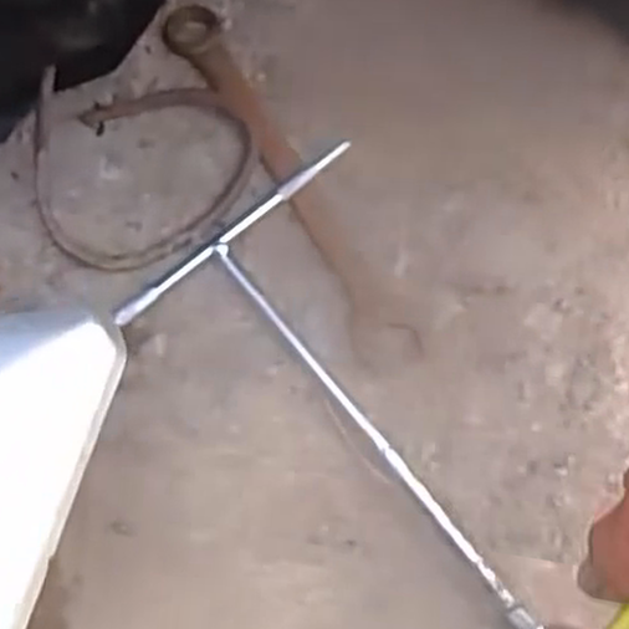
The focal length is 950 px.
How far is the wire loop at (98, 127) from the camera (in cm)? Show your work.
Opposite edges: (31, 172), (251, 172)
True size ≈ 12.2 cm
Size in pixels = 251 − 31 = 220 px
Depth = focal length × true size ÷ size in pixels = 950 × 12.2 ÷ 220 = 52.7 cm
